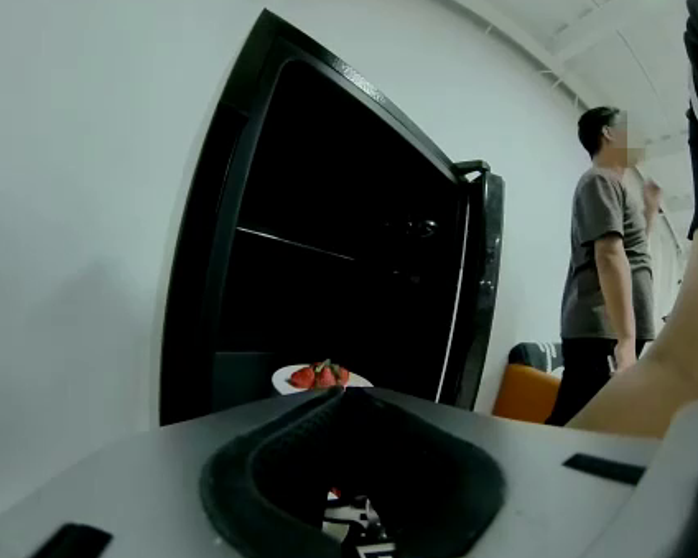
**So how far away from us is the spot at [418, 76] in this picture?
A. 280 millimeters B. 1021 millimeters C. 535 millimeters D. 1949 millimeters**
B. 1021 millimeters

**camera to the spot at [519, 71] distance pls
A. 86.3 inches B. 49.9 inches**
B. 49.9 inches

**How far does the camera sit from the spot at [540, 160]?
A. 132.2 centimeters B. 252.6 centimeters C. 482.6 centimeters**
A. 132.2 centimeters

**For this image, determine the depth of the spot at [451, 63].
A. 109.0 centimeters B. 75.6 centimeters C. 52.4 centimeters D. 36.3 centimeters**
A. 109.0 centimeters

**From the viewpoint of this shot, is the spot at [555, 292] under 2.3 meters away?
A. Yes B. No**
A. Yes

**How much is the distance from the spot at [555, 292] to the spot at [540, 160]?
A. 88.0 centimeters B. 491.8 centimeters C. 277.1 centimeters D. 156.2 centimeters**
A. 88.0 centimeters

